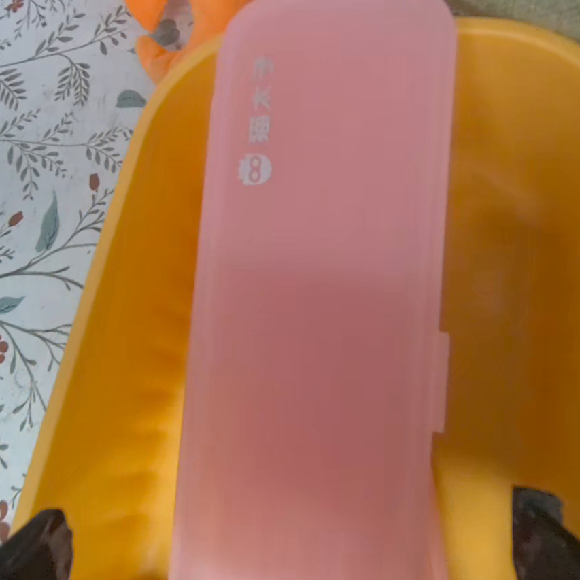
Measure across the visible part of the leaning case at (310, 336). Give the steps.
Actual size ≈ 7.9 cm
Endpoints: (190, 336), (448, 336)
Size in the image = 448 − 190 = 258 px
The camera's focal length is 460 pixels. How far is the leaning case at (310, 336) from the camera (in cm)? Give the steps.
Depth = focal length × actual size / size in the image = 460 × 7.9 / 258 = 14.1 cm
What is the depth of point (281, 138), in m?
0.145
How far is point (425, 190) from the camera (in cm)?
13.5
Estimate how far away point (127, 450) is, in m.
0.176
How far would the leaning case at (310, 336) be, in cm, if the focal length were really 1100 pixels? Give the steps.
Depth = focal length × actual size / size in the image = 1100 × 7.9 / 258 = 33.7 cm
